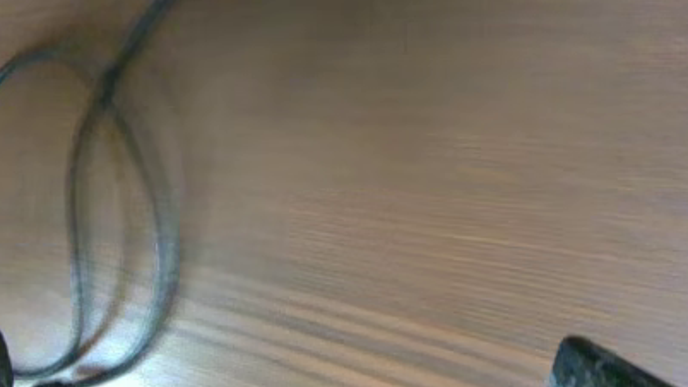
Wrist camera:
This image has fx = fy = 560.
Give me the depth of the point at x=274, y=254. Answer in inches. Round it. 10
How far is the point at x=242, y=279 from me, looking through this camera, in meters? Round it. 0.27
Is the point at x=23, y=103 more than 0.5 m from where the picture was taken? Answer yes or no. No
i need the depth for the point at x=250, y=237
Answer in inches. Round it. 10
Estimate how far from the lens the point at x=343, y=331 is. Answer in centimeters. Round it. 25
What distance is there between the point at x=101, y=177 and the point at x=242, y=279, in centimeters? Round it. 11
